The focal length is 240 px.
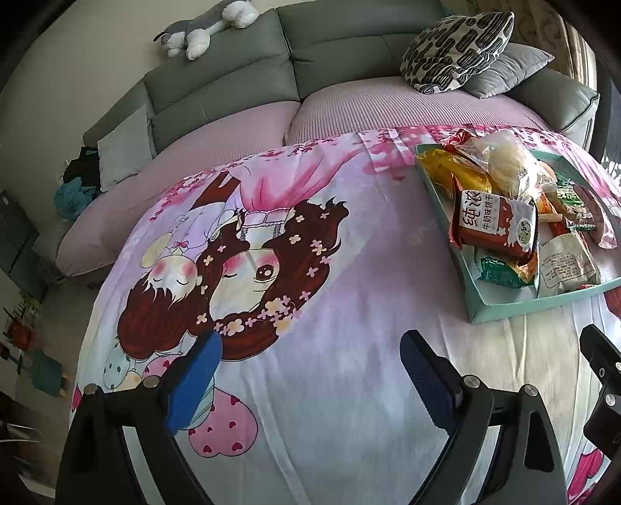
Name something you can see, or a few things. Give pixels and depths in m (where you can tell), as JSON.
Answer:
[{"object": "cartoon-print sheet", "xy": [310, 248], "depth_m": 0.235}, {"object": "clear-wrapped bun", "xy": [504, 163]}, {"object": "yellow packet", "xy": [450, 171]}, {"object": "plush toy", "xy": [205, 27]}, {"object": "patterned cushion", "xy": [458, 51]}, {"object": "grey sofa", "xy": [333, 51]}]

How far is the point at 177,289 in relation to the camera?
25.0cm

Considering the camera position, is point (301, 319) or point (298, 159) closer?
point (301, 319)

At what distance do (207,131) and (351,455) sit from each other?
3.199 ft

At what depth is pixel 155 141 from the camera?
92.8 cm

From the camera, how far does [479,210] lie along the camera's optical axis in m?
0.136

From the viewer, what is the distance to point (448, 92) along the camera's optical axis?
15.99 inches

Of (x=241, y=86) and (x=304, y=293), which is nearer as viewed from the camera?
(x=304, y=293)

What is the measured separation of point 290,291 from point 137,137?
1288mm

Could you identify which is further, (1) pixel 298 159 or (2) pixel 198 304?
(1) pixel 298 159

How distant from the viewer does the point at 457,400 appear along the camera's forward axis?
2.27 inches

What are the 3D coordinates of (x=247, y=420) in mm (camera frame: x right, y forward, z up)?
(-46, 149, -115)

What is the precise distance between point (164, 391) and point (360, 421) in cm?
12.4

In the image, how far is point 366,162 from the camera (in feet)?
1.001

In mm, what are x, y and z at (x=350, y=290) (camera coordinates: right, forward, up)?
(34, 196, -19)

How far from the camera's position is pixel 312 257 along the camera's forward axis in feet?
0.749

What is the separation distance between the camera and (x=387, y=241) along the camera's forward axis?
8.48 inches

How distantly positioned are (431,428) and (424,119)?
1.649 feet
